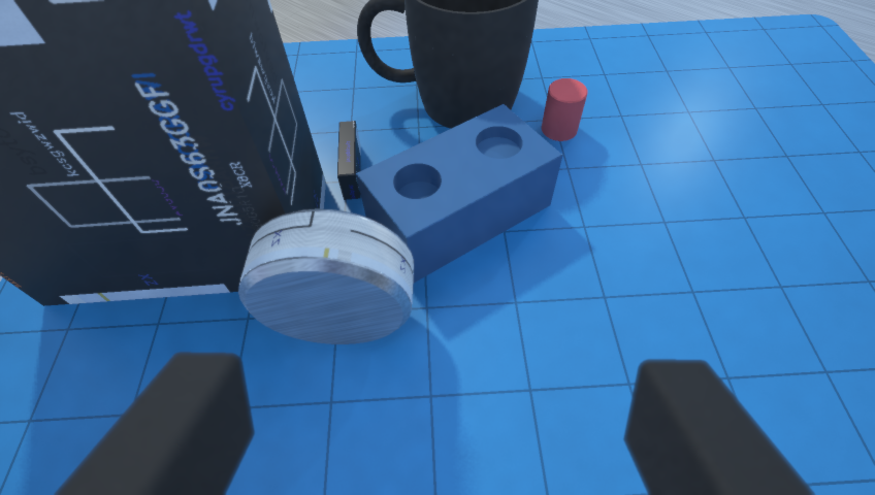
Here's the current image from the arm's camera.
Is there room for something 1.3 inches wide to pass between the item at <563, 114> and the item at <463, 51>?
No
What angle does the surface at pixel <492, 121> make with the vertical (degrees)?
89 deg
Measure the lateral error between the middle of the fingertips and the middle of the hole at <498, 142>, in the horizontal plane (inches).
8.0 inches
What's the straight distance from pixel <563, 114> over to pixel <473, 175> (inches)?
4.2 inches
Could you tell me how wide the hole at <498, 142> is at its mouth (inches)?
1.2 inches
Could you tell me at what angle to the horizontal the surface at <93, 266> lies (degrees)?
90 deg
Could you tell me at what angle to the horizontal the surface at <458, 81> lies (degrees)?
86 deg
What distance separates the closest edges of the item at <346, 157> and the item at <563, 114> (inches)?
5.5 inches
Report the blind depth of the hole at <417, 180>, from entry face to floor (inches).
0.6 inches
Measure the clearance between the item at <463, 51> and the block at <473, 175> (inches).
0.9 inches
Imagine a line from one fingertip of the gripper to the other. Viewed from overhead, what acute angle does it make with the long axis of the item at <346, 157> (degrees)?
84 deg
